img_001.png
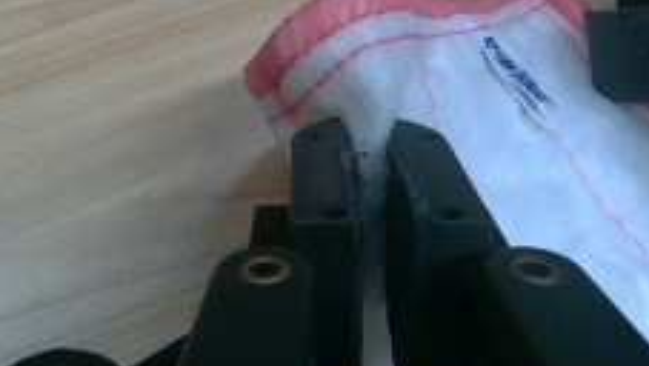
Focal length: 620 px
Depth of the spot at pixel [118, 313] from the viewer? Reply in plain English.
Its depth is about 12 centimeters.
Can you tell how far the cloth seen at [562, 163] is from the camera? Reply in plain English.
Close to 15 centimeters.
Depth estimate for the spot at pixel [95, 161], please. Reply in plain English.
The depth is 14 centimeters.
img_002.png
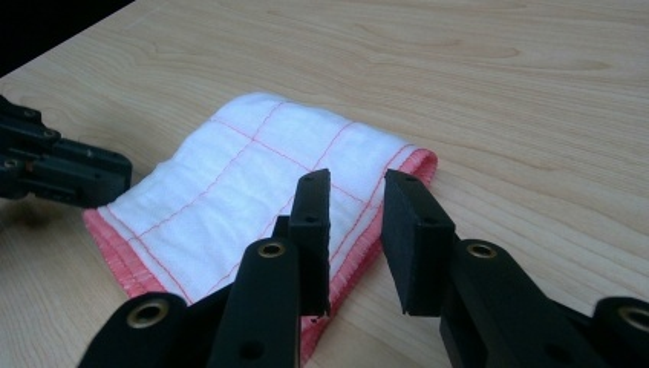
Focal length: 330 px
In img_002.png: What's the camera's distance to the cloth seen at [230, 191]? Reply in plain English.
Roughly 18 centimeters from the viewpoint.
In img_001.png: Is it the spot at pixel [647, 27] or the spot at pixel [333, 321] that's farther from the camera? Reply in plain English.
The spot at pixel [647, 27] is more distant.
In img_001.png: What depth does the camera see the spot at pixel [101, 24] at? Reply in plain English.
It's about 15 centimeters away.
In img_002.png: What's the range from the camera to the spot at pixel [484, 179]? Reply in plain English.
I'd say 17 centimeters.
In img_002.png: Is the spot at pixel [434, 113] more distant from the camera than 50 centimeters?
No.
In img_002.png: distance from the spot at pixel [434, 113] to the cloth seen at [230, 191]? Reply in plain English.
13 centimeters or so.
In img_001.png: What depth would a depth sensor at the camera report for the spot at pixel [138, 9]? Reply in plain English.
About 16 centimeters from the camera.
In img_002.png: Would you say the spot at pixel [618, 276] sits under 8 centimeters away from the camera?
No.
